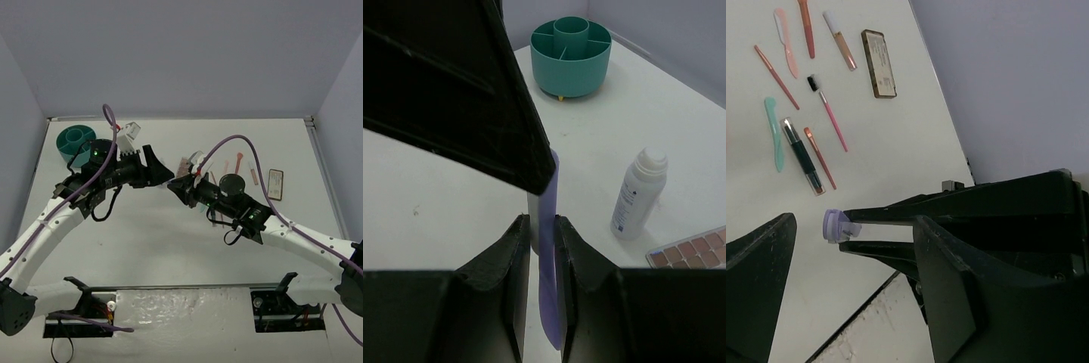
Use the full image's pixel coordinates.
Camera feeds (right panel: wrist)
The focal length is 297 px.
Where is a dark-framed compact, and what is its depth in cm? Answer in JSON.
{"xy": [879, 52], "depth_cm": 56.3}
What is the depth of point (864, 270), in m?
0.491
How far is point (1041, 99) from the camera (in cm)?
63.3
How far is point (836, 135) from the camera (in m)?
0.485
